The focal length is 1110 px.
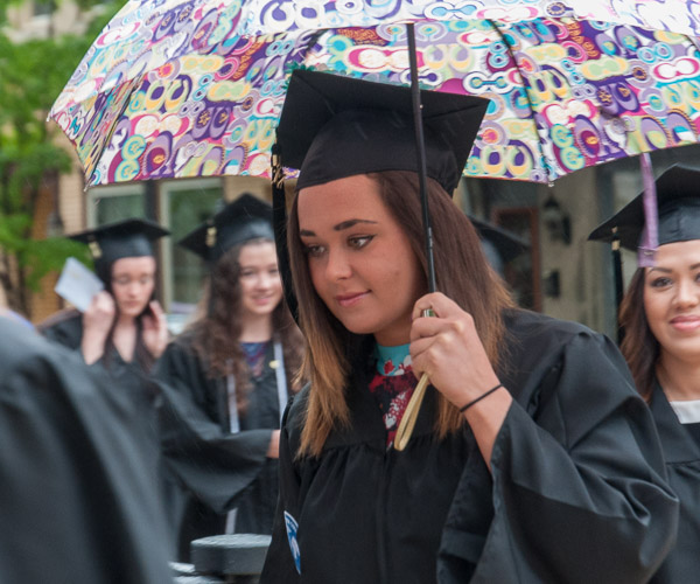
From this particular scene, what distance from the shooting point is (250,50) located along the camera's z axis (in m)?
3.13

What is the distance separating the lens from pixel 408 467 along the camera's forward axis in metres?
2.42

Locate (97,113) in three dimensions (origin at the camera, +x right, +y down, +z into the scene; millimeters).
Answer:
(-714, -503, 3143)

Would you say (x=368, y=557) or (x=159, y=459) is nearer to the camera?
(x=368, y=557)

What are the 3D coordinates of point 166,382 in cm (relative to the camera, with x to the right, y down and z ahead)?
(-91, 45, 552)

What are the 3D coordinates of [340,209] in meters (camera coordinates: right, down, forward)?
(-0.02, -0.19, 2.57)

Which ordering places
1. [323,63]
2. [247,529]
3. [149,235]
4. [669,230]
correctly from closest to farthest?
[323,63] < [669,230] < [247,529] < [149,235]

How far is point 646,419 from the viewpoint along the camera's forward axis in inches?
92.8

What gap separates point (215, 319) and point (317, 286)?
3051 mm

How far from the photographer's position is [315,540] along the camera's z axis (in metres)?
2.50

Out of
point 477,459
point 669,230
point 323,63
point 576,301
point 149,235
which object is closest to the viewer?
point 477,459

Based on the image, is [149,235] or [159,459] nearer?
[159,459]

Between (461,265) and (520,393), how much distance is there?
1.14 ft

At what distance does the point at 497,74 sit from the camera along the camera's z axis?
319cm

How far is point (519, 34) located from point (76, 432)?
227 centimetres

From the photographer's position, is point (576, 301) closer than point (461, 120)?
No

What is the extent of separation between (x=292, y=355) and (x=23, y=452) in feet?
14.6

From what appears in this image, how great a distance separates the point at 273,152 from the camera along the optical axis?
2896 millimetres

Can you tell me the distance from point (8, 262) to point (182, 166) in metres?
10.3

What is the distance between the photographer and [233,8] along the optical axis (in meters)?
2.20

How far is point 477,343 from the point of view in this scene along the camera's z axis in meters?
2.29

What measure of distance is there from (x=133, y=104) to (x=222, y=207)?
3.33 meters

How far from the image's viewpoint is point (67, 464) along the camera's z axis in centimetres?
111
